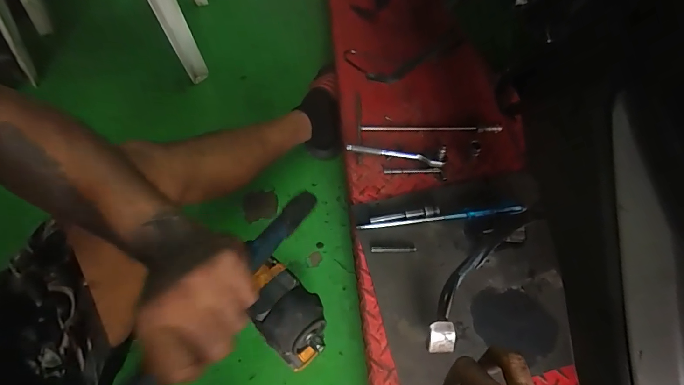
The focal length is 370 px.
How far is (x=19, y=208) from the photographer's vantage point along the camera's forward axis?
0.672m

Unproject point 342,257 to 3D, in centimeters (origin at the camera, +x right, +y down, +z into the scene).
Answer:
(0.1, 13.5, 76.0)

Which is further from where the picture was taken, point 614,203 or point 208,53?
point 208,53

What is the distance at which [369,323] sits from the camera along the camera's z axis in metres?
0.558

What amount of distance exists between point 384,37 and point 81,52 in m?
0.896

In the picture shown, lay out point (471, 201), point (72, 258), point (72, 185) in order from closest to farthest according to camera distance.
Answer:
point (72, 185), point (72, 258), point (471, 201)

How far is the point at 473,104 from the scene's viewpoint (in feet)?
2.583

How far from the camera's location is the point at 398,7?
88.5 centimetres

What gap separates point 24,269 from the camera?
0.459 meters

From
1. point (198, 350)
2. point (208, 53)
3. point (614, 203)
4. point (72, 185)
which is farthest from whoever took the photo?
point (208, 53)

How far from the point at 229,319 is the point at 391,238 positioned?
1.305ft

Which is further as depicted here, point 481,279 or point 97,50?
point 97,50

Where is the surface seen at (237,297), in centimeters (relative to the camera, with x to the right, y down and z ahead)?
(-7.8, 7.8, 27.1)

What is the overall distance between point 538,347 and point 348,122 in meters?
0.536

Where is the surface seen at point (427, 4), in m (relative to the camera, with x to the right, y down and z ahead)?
(0.198, -0.432, 0.844)

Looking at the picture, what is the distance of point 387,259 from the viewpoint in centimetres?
60.9

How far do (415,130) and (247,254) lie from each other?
0.559 meters

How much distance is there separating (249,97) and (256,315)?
2.616ft

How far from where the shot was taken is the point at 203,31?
1409mm

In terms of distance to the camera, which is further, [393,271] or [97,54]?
[97,54]

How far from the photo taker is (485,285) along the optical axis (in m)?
0.583

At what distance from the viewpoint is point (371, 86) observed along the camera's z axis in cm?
77.6

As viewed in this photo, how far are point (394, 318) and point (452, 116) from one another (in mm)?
472
